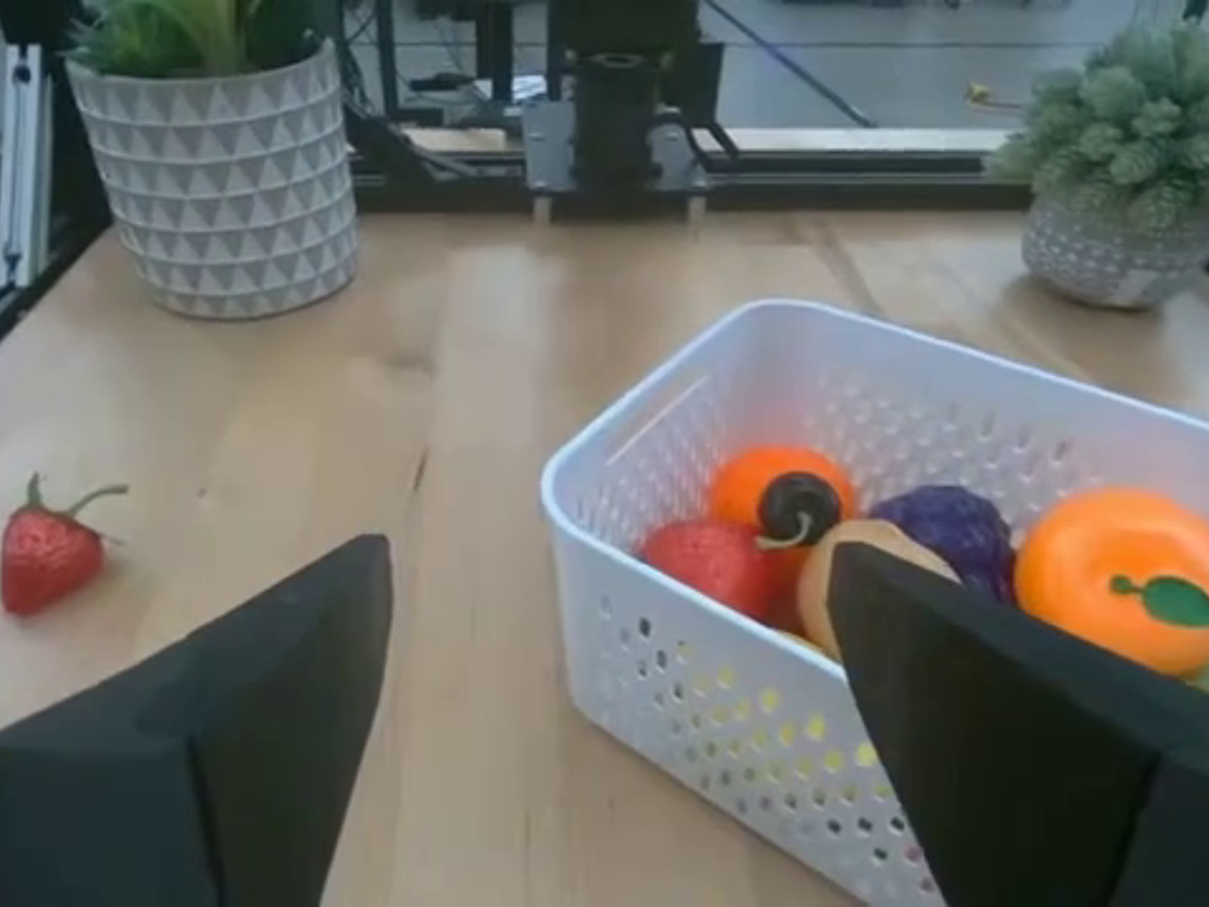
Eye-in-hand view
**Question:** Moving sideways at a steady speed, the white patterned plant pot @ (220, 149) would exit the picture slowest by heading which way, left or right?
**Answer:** right

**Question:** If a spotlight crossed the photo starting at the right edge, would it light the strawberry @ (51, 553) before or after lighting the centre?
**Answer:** after

